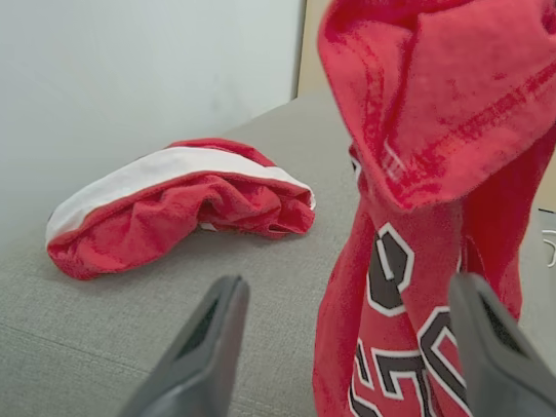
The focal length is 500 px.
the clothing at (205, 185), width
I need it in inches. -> 3.1
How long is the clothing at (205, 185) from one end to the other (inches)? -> 8.4
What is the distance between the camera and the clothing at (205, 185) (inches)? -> 15.7
